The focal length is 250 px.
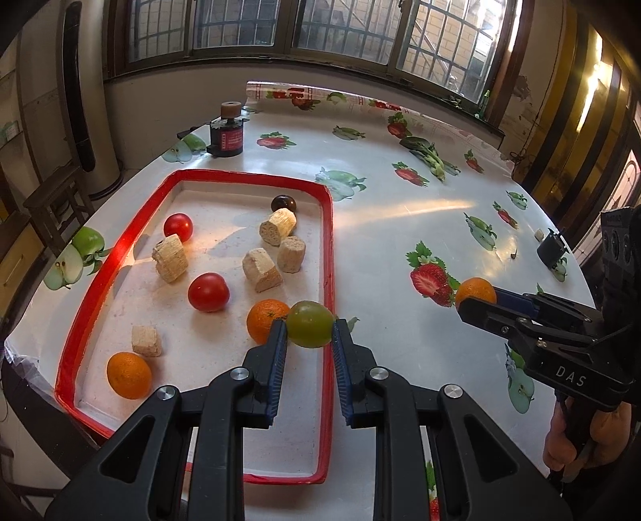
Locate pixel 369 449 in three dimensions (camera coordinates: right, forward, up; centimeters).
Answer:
(4.5, 14.0, -13.8)

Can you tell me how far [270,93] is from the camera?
0.48 meters

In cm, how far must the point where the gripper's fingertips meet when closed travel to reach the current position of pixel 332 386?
5.2

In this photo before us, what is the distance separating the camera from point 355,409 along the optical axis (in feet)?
0.22

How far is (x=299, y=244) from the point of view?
0.22 meters

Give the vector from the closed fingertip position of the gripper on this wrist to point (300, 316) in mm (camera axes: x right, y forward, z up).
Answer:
(-4, -7, 8)

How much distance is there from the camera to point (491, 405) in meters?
0.16

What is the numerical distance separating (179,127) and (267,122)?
1288 mm

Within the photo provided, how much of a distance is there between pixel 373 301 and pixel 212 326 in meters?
0.15

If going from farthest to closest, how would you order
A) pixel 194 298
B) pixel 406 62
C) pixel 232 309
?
1. pixel 406 62
2. pixel 232 309
3. pixel 194 298

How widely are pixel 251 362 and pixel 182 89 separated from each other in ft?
5.70

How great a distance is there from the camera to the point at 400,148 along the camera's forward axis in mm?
529

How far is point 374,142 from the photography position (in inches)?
20.38

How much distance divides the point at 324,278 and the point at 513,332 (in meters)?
0.16

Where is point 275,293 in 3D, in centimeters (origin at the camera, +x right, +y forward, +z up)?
(-2.8, 21.8, -2.7)

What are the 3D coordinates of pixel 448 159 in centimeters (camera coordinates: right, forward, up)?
(39.2, 56.2, 28.6)

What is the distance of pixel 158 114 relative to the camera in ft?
4.11

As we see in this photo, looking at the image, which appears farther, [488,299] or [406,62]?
[406,62]

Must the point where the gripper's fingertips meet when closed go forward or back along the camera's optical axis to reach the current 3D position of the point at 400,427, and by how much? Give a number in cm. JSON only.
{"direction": "back", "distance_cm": 7.8}

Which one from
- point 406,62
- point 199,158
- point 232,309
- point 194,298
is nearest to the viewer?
point 194,298

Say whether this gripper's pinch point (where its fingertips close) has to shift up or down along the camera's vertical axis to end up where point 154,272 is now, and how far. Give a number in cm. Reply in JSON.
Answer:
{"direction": "up", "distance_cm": 2.5}

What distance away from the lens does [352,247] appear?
0.27 metres

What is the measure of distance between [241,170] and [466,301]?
0.34 m

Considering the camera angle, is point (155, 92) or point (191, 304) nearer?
point (191, 304)

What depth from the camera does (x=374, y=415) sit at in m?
0.07

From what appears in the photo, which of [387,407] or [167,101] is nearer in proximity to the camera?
[387,407]

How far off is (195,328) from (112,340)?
0.08 m
